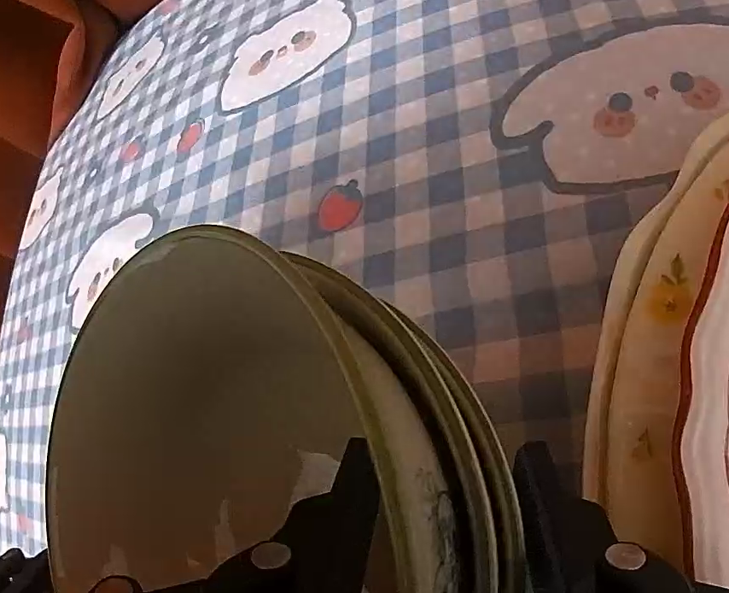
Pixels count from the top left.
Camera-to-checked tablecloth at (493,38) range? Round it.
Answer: 8 inches
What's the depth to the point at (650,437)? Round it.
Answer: 4 inches
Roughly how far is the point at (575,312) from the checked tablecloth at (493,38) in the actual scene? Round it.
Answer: 5 inches
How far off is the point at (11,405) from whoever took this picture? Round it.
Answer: 15 inches
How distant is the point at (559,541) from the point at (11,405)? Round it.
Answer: 19 inches
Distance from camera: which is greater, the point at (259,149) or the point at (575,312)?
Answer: the point at (259,149)
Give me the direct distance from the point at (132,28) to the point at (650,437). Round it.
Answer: 24 inches
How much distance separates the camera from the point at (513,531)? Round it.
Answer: 3 inches
